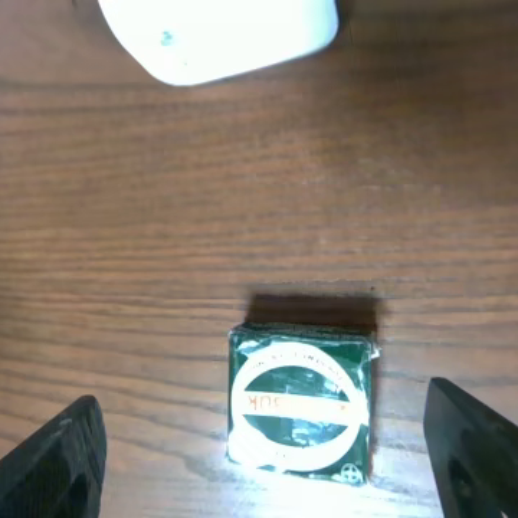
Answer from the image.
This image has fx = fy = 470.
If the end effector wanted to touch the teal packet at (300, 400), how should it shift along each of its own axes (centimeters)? 2.0 to the right, 6.5 down and 8.2 forward
